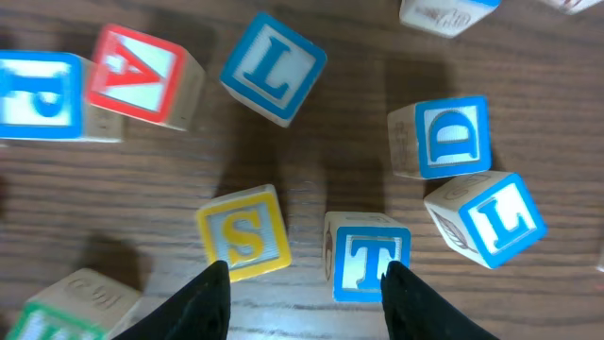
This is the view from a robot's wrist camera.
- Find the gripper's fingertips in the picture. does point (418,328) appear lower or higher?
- Lower
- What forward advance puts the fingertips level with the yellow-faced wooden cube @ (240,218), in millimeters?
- Around 25 millimeters
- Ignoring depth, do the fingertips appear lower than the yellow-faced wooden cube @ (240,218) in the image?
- Yes
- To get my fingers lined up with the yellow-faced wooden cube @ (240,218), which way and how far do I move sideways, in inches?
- Left 0.9 inches
